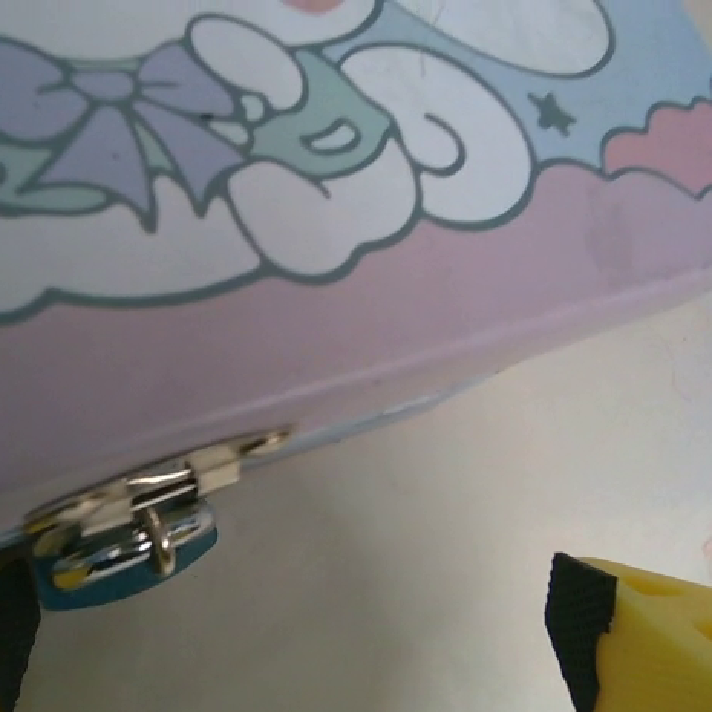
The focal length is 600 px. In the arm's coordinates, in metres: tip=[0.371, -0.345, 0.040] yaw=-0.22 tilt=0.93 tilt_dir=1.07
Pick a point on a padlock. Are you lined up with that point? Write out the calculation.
Padlock: pixel (127, 548)
Spot straight below the gripper: (252, 593)
Offset right in the picture: about -0.026 m
Offset up in the picture: about 0.003 m
Picture right, in the arm's axes = (cos(yaw), sin(yaw)) = (cos(-0.22), sin(-0.22)) = (0.976, -0.218)
Picture up, in the arm's axes = (-sin(yaw), cos(yaw)) = (0.218, 0.976)
Move = offset right * picture right + offset up * picture up = -0.026 * (0.976, -0.218) + 0.003 * (0.218, 0.976) = (-0.025, 0.009) m
Target = tip + move = (0.371, -0.345) + (-0.025, 0.009) = (0.346, -0.336) m
Length of the move = sqrt((-0.025)^2 + 0.009^2) = 0.027 m
Lined up (within 0.02 m)? 0.027 >= 0.02, so no
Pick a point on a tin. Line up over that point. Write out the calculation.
Tin: pixel (248, 352)
Spot straight below the gripper: (252, 593)
Offset right in the picture: about -0.023 m
Offset up in the picture: about 0.013 m
Picture right, in the arm's axes = (cos(yaw), sin(yaw)) = (cos(-0.22), sin(-0.22)) = (0.976, -0.218)
Picture up, in the arm's axes = (-sin(yaw), cos(yaw)) = (0.218, 0.976)
Move = offset right * picture right + offset up * picture up = -0.023 * (0.976, -0.218) + 0.013 * (0.218, 0.976) = (-0.020, 0.018) m
Target = tip + move = (0.371, -0.345) + (-0.020, 0.018) = (0.351, -0.327) m
Length of the move = sqrt((-0.020)^2 + 0.018^2) = 0.027 m
Lined up to begin with (within 0.02 m)? 0.027 >= 0.02, so no
